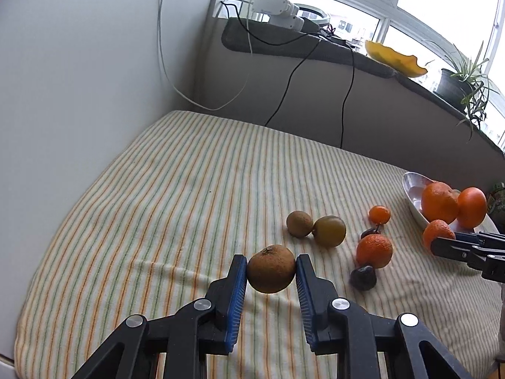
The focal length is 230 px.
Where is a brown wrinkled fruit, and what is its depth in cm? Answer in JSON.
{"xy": [271, 269], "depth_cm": 11.1}
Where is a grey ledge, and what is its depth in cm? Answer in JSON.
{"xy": [313, 49], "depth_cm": 41.5}
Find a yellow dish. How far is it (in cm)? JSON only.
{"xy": [395, 58], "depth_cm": 43.8}
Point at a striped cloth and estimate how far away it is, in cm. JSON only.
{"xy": [187, 194], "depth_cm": 23.4}
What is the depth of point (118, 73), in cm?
19.2
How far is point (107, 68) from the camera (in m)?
0.17
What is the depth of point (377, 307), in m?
0.18
